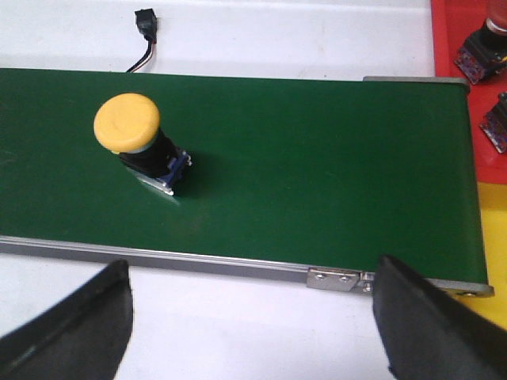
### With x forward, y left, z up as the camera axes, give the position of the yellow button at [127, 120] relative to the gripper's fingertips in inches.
[3.8, 2.7, 2.5]

